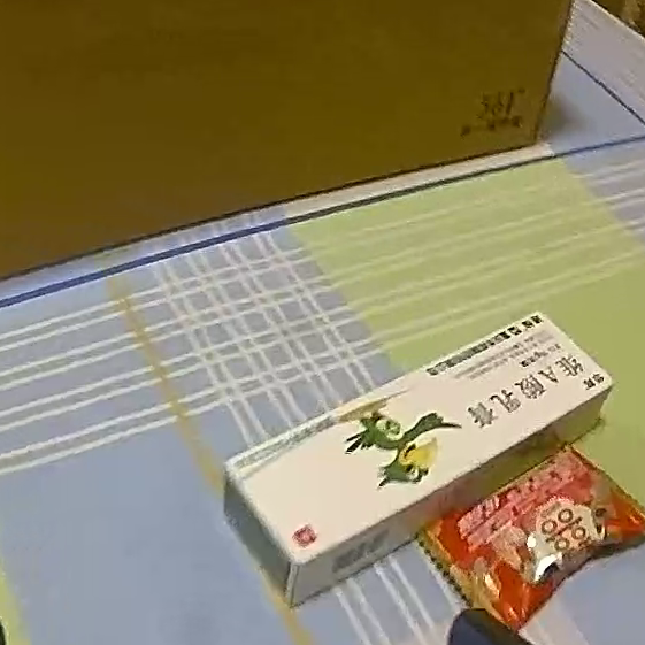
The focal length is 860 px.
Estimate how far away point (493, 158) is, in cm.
37.9
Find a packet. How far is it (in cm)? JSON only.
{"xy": [522, 542], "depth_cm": 23.9}
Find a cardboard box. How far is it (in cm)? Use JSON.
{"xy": [5, 43], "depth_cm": 24.1}
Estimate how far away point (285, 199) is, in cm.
35.0
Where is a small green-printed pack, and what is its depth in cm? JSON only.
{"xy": [343, 489], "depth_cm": 23.6}
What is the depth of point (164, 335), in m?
0.307
